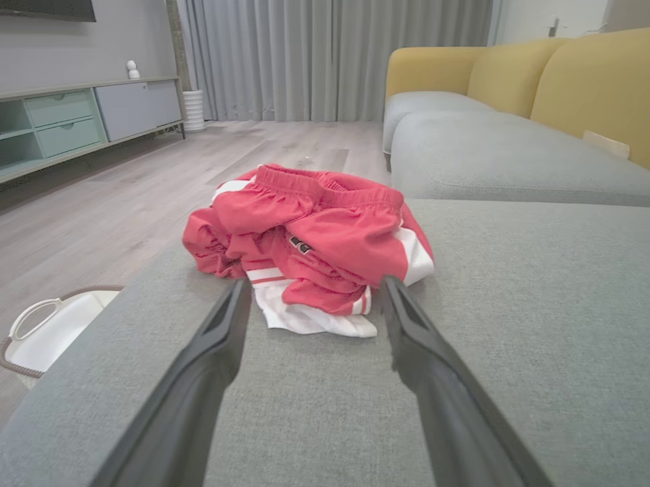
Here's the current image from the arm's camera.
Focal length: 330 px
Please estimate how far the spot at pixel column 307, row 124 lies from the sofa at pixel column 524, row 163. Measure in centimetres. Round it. 303 cm
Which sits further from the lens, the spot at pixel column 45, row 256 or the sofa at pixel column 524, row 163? the spot at pixel column 45, row 256
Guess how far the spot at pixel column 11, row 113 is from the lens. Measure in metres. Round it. 1.53 m
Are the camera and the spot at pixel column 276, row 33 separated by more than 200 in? nope
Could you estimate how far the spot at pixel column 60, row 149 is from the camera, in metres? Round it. 1.73 m
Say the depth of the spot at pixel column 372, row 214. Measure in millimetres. 283 mm
